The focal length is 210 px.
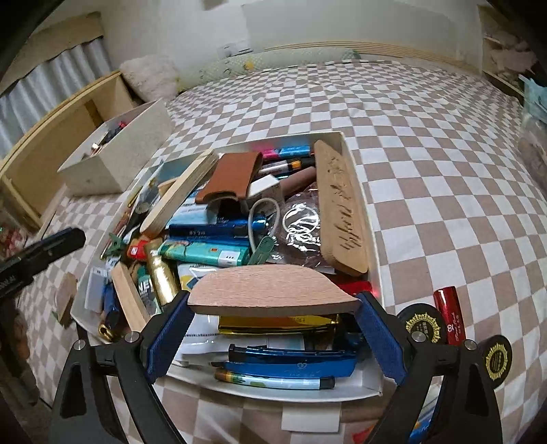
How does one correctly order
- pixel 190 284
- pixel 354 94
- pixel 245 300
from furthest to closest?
pixel 354 94 > pixel 190 284 > pixel 245 300

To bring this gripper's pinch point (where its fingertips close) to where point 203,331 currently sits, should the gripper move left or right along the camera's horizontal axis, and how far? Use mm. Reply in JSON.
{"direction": "left", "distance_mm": 51}

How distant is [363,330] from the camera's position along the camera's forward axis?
9.5 centimetres

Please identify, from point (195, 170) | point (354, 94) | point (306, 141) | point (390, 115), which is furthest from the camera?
point (354, 94)

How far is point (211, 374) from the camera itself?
123 mm

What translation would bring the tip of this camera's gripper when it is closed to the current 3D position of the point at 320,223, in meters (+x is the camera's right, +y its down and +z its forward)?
(0.032, -0.045, 0.022)

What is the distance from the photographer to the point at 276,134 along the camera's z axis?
346 millimetres

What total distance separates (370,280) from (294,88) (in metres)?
0.579

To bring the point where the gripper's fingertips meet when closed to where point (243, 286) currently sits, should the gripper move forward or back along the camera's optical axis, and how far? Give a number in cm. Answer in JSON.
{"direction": "back", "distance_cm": 2.5}

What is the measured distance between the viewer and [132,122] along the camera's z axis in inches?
13.65

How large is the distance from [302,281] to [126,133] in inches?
19.18

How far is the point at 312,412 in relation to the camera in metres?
0.111

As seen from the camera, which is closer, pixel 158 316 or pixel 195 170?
pixel 158 316

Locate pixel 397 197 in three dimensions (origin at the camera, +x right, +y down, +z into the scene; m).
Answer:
(0.138, -0.042, 0.209)

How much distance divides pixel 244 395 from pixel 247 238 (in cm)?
11.8

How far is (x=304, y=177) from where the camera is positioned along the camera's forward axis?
7.98 inches

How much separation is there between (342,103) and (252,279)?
43.7cm

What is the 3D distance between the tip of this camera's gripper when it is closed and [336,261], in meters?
0.043

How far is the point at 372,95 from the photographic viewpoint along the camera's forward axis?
0.395m

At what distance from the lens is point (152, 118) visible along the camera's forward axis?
41.2 centimetres

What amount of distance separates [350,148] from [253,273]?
0.846ft

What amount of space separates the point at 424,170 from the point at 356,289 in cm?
21.3

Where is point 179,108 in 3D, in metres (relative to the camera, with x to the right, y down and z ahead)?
(-0.369, -0.484, 0.642)

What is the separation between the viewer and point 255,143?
0.260 m

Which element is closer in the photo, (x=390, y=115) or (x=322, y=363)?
(x=322, y=363)

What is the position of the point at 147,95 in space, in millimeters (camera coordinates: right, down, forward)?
(-590, -642, 676)

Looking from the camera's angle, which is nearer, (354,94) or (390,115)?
(390,115)
